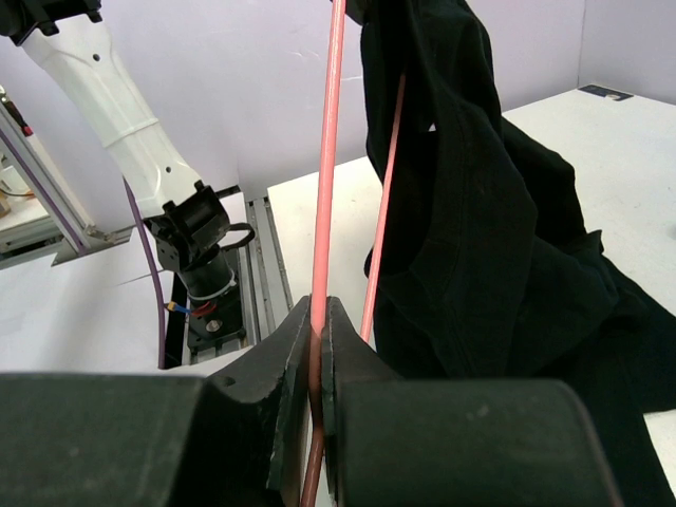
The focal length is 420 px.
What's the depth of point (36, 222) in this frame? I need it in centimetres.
84.6

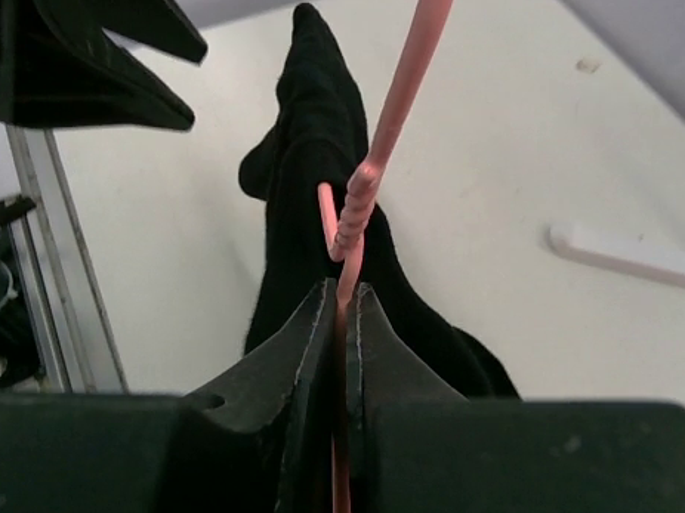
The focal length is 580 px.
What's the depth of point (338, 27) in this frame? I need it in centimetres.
77.0

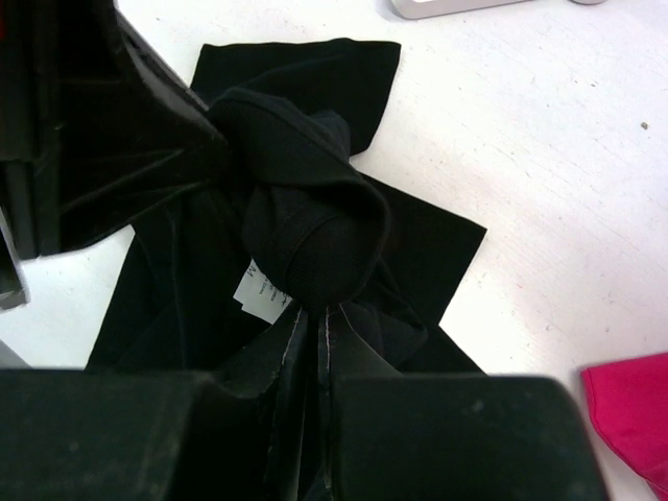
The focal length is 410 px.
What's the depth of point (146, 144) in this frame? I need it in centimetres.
12.2

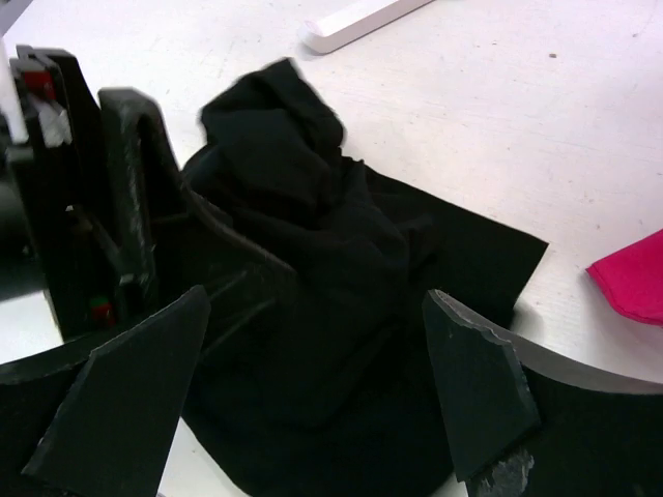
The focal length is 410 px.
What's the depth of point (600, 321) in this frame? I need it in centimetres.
29.0

